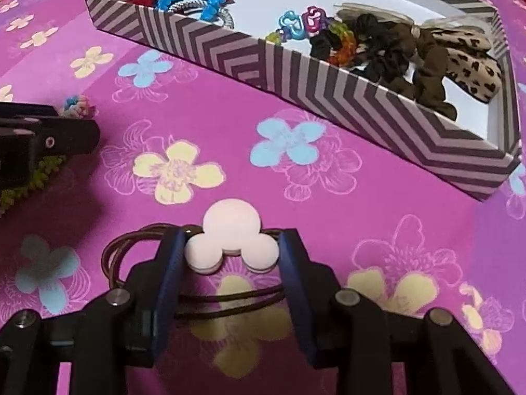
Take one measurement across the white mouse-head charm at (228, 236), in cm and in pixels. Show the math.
Actual span ≈ 3.0 cm
Endpoints: (191, 237), (267, 235)
Apparent span = √((267 − 191)² + (237 − 235)²) = 76 px
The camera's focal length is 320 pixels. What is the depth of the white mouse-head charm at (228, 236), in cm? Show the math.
Depth = focal length × actual span ÷ apparent span = 320 × 3.0 ÷ 76 = 12.6 cm
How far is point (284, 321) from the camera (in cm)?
10.8
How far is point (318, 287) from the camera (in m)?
0.081
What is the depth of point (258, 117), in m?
0.175
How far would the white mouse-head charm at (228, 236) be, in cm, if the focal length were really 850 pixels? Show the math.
Depth = focal length × actual span ÷ apparent span = 850 × 3.0 ÷ 76 = 33.6 cm
